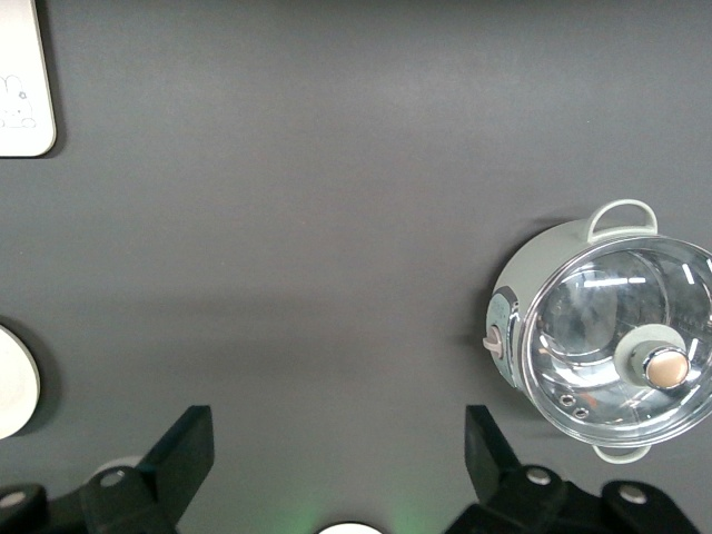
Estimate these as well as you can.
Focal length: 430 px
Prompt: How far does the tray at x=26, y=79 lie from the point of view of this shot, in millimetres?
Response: I'd estimate 530 mm.

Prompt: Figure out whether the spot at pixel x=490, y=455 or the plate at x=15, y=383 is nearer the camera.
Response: The spot at pixel x=490, y=455, by the look of it.

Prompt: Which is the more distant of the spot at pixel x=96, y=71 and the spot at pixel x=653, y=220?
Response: That's the spot at pixel x=96, y=71.

